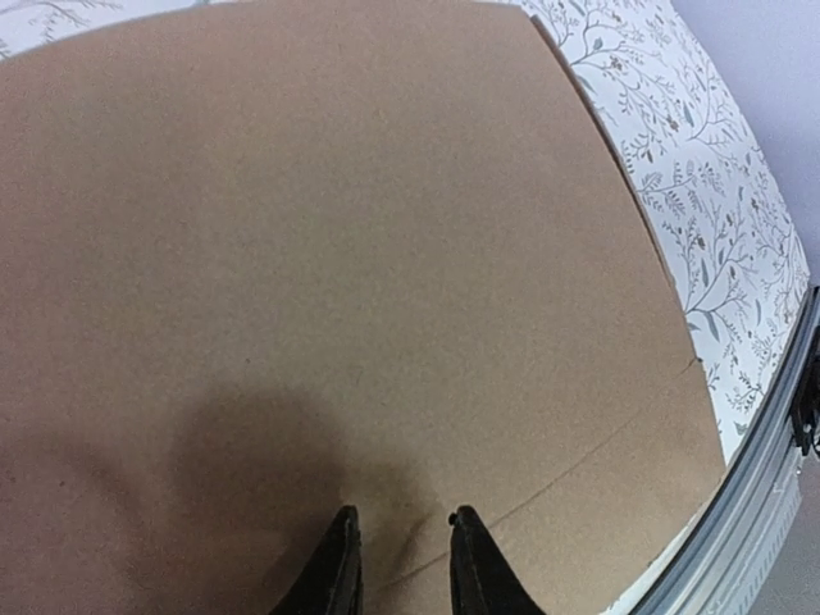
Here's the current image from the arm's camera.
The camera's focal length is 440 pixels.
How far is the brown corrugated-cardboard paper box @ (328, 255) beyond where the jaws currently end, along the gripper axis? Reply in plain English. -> 4.0 centimetres more.
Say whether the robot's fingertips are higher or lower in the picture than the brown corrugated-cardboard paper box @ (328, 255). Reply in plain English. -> In the picture, the robot's fingertips appear lower than the brown corrugated-cardboard paper box @ (328, 255).
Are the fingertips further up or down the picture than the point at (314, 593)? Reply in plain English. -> The fingertips are further up in the picture.
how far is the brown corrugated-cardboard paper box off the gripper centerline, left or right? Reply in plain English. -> Close to 2.0 centimetres left.
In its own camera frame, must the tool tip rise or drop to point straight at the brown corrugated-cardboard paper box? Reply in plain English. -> Should be up.
